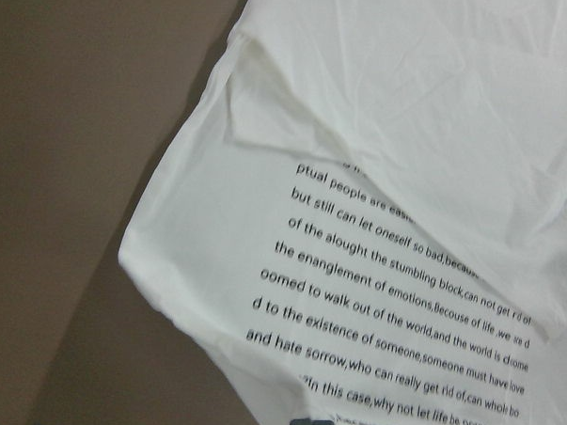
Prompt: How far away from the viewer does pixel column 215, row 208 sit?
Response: 0.336 metres

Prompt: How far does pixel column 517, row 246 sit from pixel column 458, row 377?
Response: 0.159 metres

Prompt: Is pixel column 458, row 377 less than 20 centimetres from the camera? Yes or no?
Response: no

